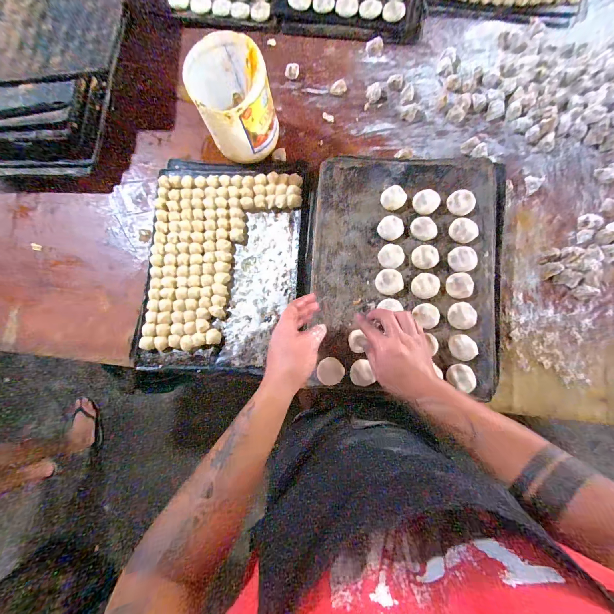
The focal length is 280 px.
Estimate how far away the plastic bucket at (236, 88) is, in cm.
55.3
